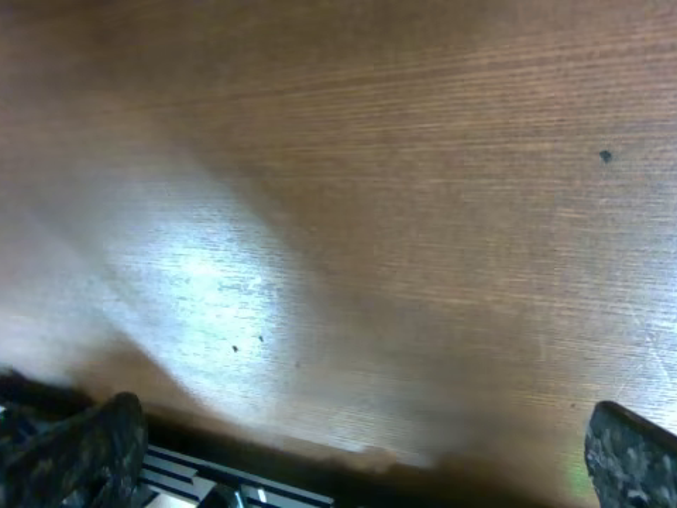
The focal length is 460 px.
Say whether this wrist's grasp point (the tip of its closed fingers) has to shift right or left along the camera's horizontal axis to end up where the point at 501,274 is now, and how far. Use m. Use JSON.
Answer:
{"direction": "right", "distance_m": 0.070}

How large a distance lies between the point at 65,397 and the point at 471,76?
0.485m

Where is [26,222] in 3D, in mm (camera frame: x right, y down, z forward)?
(-247, -25, 378)

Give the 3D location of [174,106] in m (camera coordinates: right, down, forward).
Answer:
(-0.091, -0.083, 0.262)

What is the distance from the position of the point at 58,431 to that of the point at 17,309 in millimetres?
446

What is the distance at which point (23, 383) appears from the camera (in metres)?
0.503

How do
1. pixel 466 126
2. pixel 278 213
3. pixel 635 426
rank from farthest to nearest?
pixel 278 213
pixel 466 126
pixel 635 426

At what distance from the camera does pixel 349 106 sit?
213 mm

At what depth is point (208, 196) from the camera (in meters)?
0.276

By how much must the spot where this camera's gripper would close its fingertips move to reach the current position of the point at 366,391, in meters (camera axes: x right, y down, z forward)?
(0.011, 0.049, 0.184)

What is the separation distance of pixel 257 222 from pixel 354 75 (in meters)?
0.102

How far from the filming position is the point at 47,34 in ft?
0.938

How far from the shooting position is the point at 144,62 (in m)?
0.260

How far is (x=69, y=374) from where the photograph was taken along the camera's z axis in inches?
17.61

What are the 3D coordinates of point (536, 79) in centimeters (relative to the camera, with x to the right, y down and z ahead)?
(7.7, -6.8, 17.2)

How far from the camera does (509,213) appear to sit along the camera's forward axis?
0.647 feet

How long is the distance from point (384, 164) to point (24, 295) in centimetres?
37.6

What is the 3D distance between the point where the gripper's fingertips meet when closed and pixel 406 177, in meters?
0.140

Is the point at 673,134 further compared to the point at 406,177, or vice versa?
the point at 406,177

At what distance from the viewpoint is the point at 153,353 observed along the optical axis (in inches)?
14.48

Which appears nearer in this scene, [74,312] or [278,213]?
[278,213]

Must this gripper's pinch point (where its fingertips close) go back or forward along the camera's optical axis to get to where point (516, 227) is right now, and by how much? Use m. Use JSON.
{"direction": "forward", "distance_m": 0.103}

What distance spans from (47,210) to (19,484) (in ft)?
1.141

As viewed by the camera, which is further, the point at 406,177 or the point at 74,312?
the point at 74,312

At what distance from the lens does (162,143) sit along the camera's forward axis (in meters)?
0.276

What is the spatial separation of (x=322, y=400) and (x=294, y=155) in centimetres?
15.8

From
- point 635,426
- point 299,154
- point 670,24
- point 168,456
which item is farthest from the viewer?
point 168,456
